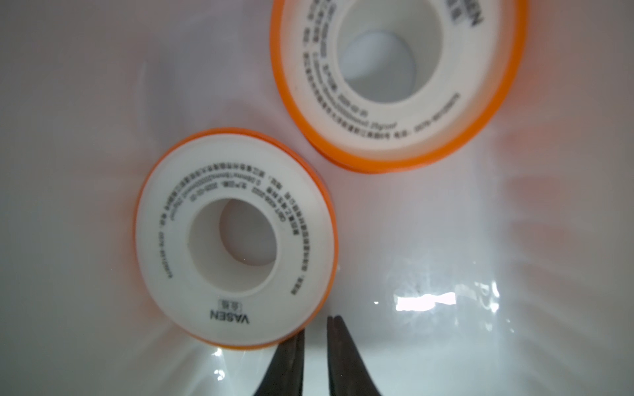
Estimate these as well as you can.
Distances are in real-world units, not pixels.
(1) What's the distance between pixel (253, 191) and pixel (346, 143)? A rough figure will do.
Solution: about 3 cm
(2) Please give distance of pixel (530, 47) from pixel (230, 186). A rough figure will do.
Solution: about 10 cm
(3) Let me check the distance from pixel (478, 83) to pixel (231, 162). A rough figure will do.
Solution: about 8 cm
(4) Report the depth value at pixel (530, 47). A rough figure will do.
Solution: about 6 cm
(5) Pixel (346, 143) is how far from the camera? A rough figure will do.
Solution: about 7 cm
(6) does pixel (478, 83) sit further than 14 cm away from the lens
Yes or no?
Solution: no
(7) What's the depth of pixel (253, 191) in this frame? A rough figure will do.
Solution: about 7 cm
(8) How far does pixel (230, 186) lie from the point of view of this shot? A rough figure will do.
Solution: about 7 cm
